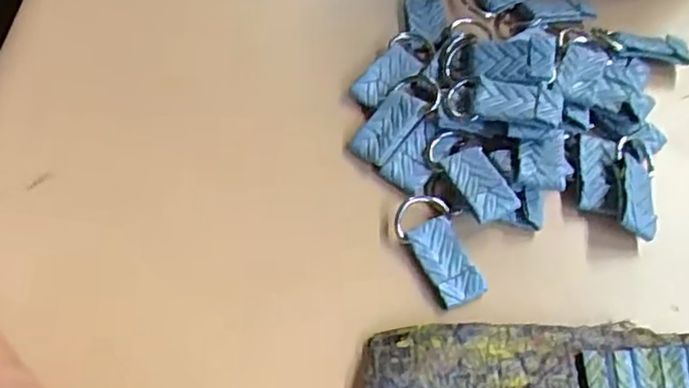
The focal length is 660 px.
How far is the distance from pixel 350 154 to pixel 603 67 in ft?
0.425

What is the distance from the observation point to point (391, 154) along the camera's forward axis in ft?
0.970

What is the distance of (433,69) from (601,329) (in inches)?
5.51

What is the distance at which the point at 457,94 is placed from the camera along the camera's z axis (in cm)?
30.3

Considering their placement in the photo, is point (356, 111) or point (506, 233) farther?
point (356, 111)

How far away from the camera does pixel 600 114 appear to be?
0.308m

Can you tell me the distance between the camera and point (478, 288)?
267mm

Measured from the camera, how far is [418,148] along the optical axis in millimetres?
299

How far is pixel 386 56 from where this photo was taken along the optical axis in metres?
0.322

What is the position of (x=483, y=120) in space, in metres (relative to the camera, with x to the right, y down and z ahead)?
(0.062, -0.032, 0.293)

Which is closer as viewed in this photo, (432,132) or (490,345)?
(490,345)

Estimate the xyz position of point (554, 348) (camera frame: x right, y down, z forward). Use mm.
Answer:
(79, 58, 249)

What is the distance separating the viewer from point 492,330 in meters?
0.250

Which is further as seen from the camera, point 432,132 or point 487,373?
point 432,132

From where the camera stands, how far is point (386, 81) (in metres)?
0.317

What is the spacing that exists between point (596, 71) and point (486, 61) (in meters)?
0.056

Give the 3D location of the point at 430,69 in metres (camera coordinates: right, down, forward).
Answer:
(0.041, -0.060, 0.318)

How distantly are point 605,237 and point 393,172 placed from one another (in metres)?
0.096

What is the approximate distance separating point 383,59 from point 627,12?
159 millimetres

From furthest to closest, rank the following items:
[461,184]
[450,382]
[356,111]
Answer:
[356,111] → [461,184] → [450,382]

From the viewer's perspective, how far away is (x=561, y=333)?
251 mm

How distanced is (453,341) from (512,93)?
0.114 meters

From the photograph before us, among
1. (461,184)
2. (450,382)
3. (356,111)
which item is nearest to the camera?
(450,382)
